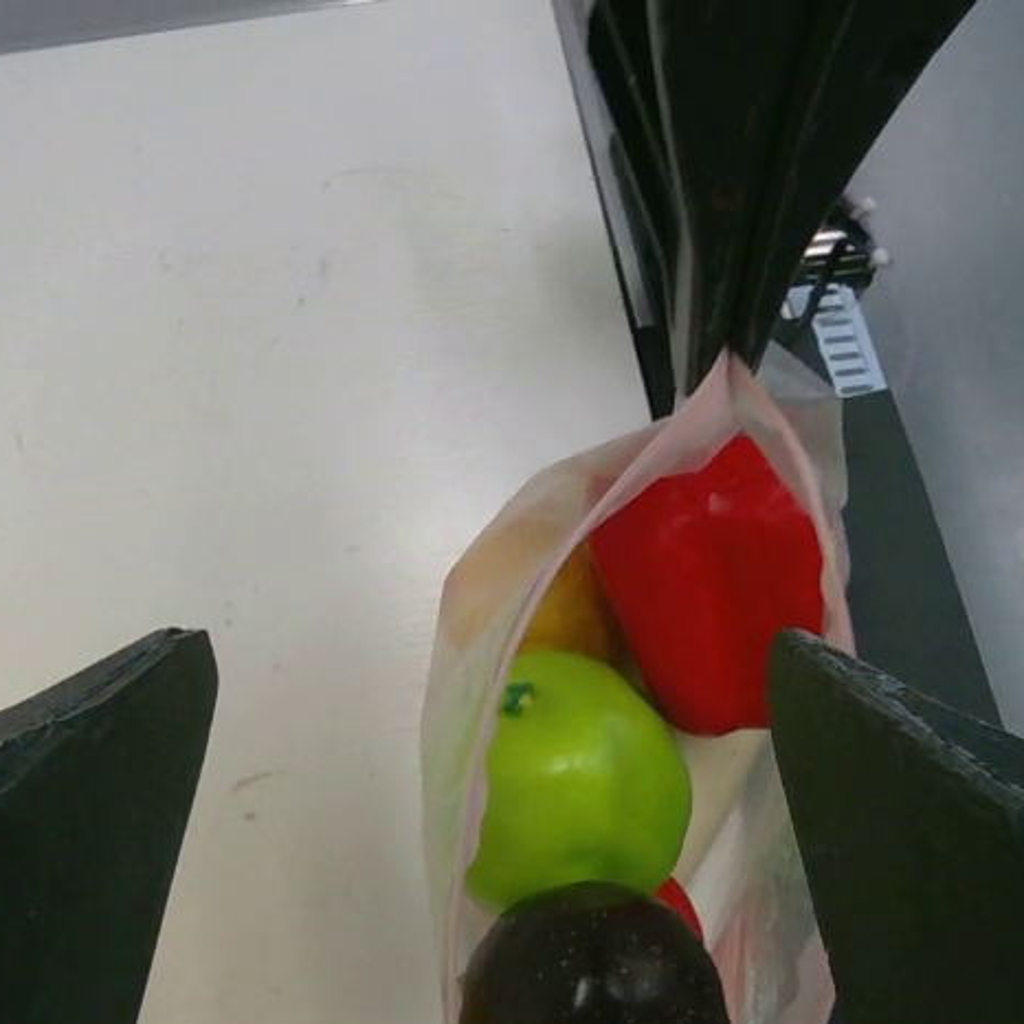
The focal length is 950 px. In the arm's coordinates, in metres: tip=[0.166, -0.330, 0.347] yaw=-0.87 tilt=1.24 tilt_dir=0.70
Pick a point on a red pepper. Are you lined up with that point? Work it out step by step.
Red pepper: at (706, 550)
Where the gripper would land if it went straight down: (494, 765)
Offset right in the picture ≈ 0.056 m
Offset up in the picture ≈ 0.052 m
Picture right, in the arm's axes = (cos(yaw), sin(yaw)) = (cos(-0.87), sin(-0.87)) = (0.645, -0.764)
Picture up, in the arm's axes = (-sin(yaw), cos(yaw)) = (0.764, 0.645)
Move = offset right × picture right + offset up × picture up = 0.056 × (0.645, -0.764) + 0.052 × (0.764, 0.645) = (0.076, -0.009) m
New position = tip + move = (0.166, -0.330) + (0.076, -0.009) = (0.242, -0.339) m
Length of the move = √(0.076² + (-0.009)²) = 0.077 m
Lined up (within 0.02 m)? 0.077 ≥ 0.02, so no
